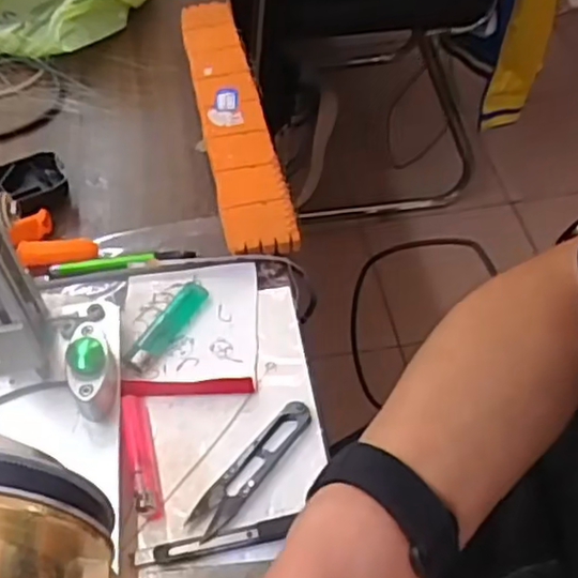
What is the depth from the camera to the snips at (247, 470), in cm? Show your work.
Edges: (303, 403), (193, 534)
Actual size across the line of sight ≈ 10.3 cm
Size in the image = √((303 - 193)² + (534 - 403)²) = 171 px
Focal length ≈ 720 px
Depth = focal length · actual size / size in the image = 720 · 10.3 / 171 = 43.4 cm
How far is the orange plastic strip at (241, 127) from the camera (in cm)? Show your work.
Edges: (204, 3), (266, 253)
Actual size across the line of sight ≈ 23.1 cm
Size in the image = √((266 - 204)² + (253 - 3)²) = 258 px
Depth = focal length · actual size / size in the image = 720 · 23.1 / 258 = 64.5 cm
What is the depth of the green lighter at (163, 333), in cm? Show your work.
Edges: (203, 286), (130, 370)
Actual size across the line of sight ≈ 7.9 cm
Size in the image = √((203 - 130)² + (370 - 286)²) = 111 px
Depth = focal length · actual size / size in the image = 720 · 7.9 / 111 = 51.2 cm
